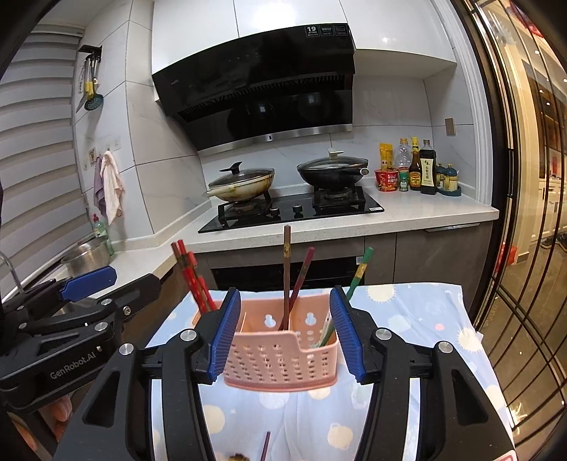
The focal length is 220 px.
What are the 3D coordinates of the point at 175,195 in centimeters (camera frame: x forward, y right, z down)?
(98.1, -53.9, -21.4)

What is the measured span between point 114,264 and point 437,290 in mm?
1113

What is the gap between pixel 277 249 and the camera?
0.764 m

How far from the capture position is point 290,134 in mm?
1080

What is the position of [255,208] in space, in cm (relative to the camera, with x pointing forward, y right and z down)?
(101.5, -13.6, -14.0)

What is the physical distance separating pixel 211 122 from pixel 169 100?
27.1cm

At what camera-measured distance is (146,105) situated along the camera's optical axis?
2.343 feet

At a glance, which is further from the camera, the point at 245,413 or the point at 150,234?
the point at 150,234

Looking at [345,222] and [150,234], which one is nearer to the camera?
[345,222]

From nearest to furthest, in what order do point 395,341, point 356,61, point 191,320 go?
1. point 395,341
2. point 191,320
3. point 356,61

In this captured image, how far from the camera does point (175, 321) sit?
1.516 ft

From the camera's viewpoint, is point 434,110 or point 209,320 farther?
point 434,110

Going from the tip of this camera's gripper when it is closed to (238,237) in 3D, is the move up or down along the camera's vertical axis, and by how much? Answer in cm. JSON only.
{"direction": "up", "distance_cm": 4.1}

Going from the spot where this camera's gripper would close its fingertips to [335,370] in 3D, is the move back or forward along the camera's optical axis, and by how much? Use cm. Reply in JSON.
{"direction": "forward", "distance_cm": 14.7}

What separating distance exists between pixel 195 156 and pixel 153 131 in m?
0.391

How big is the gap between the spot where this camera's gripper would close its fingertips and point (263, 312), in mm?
182

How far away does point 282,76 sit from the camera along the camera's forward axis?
72.5cm

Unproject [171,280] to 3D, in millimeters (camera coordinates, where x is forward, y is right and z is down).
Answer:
(710, -410, 152)

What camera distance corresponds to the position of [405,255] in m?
0.724

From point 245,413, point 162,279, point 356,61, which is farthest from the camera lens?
point 356,61

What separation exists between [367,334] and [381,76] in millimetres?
1381

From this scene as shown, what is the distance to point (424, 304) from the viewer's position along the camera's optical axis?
385mm

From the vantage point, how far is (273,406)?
10.17 inches

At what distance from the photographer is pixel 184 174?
1.057 meters

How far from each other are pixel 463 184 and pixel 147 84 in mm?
1601

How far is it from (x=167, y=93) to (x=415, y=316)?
4.025 ft

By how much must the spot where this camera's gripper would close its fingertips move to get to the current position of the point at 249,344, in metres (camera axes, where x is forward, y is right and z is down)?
(0.110, -0.044, 0.089)
